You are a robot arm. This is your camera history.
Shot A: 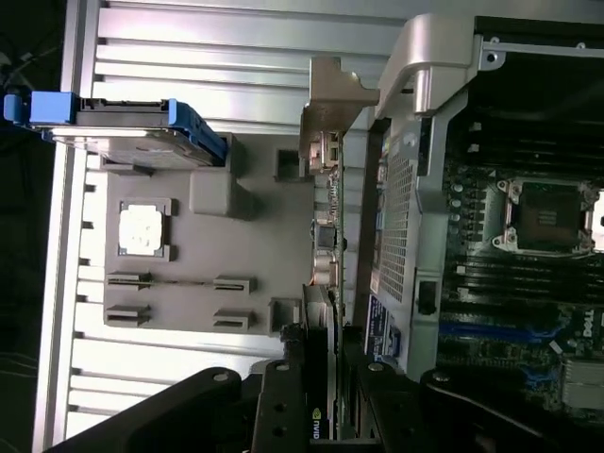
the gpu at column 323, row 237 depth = 15.5 cm
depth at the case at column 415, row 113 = 23.0 cm
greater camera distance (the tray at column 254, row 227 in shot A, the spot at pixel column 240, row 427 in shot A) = the tray at column 254, row 227 in shot A
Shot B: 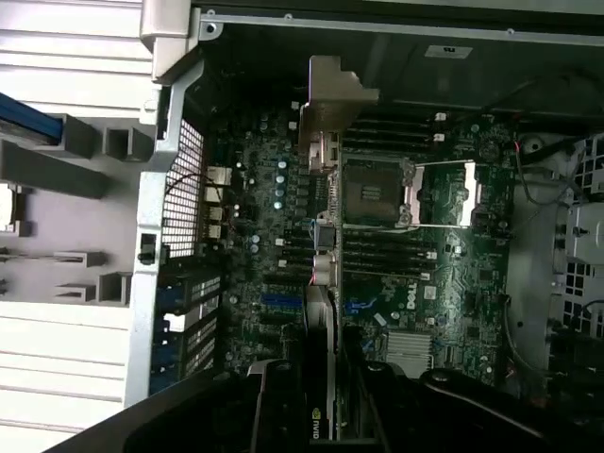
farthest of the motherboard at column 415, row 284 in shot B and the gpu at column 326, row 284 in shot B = the motherboard
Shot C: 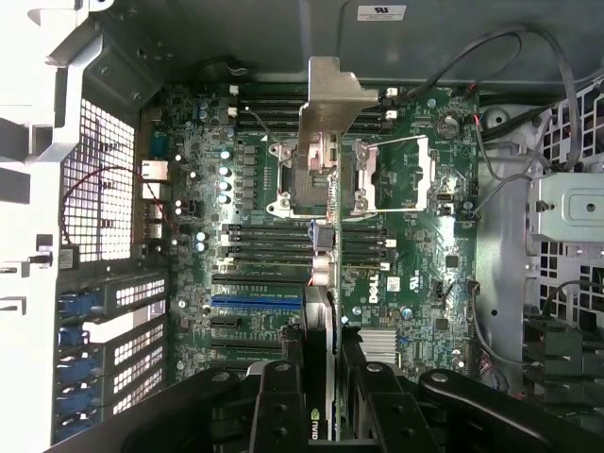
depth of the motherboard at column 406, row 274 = 34.2 cm
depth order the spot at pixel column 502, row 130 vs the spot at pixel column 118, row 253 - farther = the spot at pixel column 502, row 130
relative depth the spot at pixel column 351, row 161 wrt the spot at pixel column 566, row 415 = 8.0 cm
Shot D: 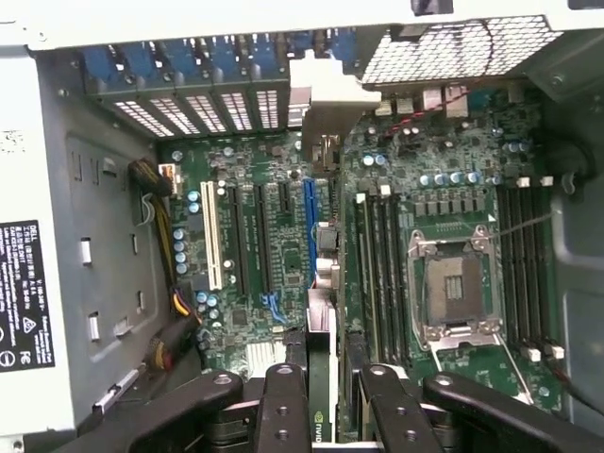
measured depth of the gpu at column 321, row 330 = 14.0 cm
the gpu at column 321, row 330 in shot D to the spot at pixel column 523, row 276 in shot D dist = 25.5 cm
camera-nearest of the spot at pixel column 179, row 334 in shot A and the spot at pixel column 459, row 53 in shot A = the spot at pixel column 459, row 53 in shot A
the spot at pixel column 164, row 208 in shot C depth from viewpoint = 34.0 cm
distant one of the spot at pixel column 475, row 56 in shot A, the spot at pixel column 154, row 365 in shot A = the spot at pixel column 154, row 365 in shot A
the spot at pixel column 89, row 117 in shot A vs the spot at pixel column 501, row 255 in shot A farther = the spot at pixel column 501, row 255 in shot A
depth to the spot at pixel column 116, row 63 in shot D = 19.0 cm
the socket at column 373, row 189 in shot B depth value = 37.4 cm
